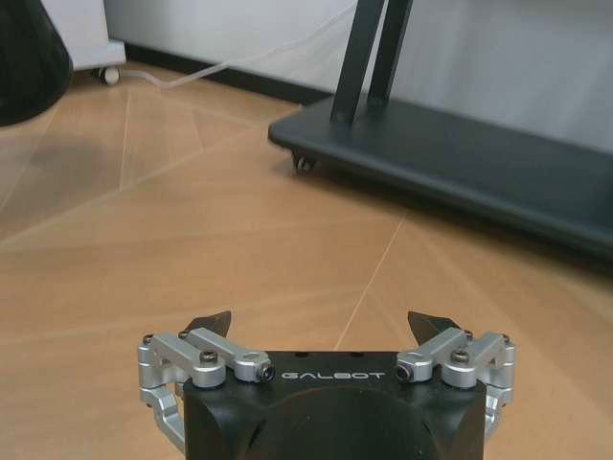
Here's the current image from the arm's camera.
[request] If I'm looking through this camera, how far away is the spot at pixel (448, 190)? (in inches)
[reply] The depth is 20.9in.
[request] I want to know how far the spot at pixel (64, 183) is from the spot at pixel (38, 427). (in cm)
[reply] I get 39.7cm.
